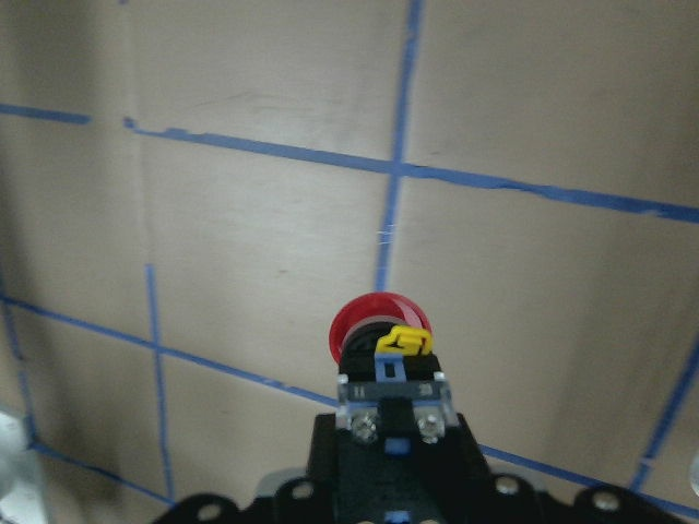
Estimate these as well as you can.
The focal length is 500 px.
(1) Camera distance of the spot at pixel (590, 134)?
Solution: approximately 32.8 centimeters
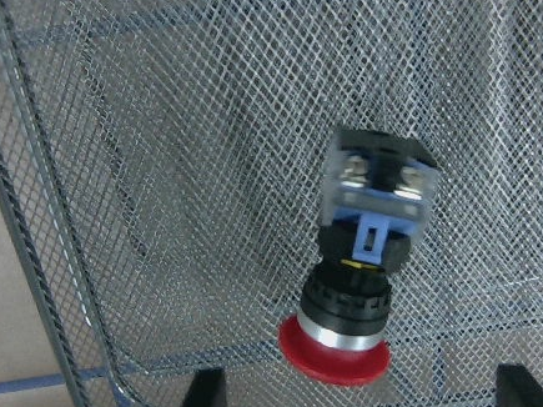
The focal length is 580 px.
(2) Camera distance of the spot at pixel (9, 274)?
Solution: approximately 40.6 centimeters
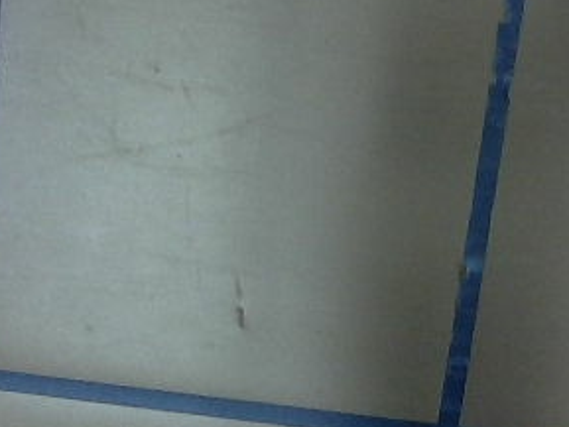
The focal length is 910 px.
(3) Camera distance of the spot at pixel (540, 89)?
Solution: approximately 39.5 centimeters
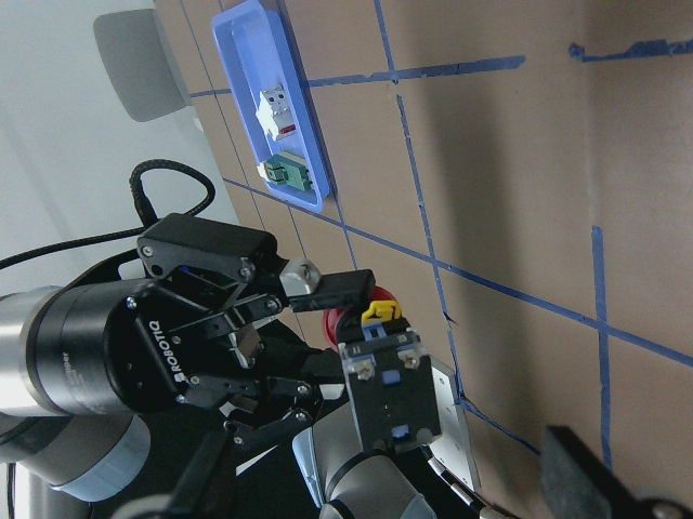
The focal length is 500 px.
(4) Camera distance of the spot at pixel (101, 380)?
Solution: approximately 24.2 centimeters
